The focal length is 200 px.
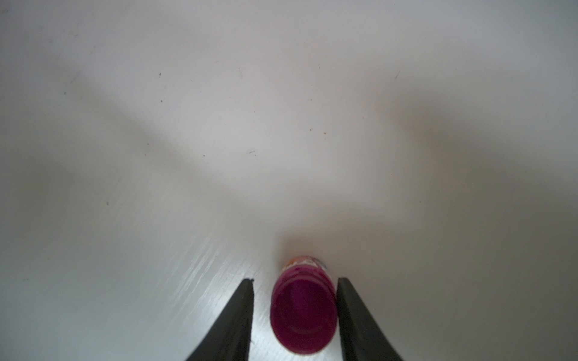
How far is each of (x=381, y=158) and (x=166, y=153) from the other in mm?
137

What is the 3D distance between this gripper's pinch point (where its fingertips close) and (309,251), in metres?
0.03

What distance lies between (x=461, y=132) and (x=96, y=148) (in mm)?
235

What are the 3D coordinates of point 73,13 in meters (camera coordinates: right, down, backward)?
(-0.159, -0.111, -0.147)

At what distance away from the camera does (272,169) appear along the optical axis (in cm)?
12.7

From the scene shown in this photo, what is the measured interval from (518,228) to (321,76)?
14.6 centimetres

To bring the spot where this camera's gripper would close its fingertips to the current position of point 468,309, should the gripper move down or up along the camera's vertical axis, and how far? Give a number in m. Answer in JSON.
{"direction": "down", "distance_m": 0.019}

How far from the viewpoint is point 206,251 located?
0.401 ft

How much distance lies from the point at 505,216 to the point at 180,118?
208 mm

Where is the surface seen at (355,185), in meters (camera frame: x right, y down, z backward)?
(0.039, 0.004, -0.125)

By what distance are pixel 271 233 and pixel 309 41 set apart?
12.3 centimetres

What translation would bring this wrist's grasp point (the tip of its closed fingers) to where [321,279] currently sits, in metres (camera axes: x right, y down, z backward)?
(0.013, -0.006, -0.001)

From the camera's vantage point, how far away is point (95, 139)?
0.13 meters

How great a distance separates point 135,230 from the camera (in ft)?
0.41

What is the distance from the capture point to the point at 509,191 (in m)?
0.12

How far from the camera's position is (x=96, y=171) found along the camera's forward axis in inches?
5.11

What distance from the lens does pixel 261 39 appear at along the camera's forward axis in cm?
14.0

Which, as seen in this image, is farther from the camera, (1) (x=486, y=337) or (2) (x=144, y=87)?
(2) (x=144, y=87)

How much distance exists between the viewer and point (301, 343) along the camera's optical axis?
0.291 ft

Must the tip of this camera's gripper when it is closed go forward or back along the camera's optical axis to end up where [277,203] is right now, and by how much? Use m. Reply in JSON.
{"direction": "forward", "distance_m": 0.029}

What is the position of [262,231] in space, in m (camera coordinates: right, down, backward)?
(-0.018, 0.030, -0.123)

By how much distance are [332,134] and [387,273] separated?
0.277 ft

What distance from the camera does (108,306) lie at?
0.12 meters

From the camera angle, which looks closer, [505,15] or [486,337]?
[486,337]
